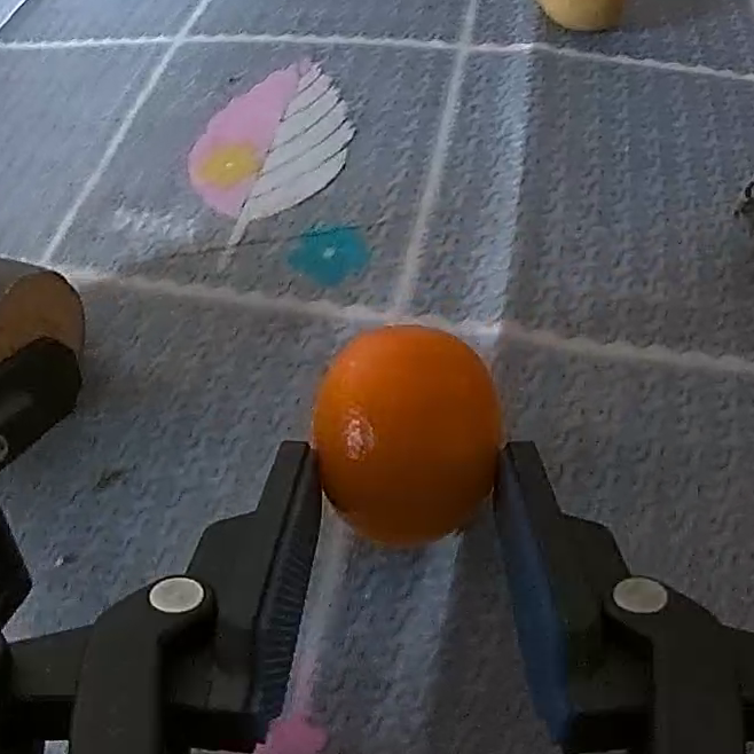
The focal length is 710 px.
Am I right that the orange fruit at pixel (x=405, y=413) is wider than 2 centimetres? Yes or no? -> yes
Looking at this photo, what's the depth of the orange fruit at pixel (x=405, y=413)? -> The depth is 116 millimetres.
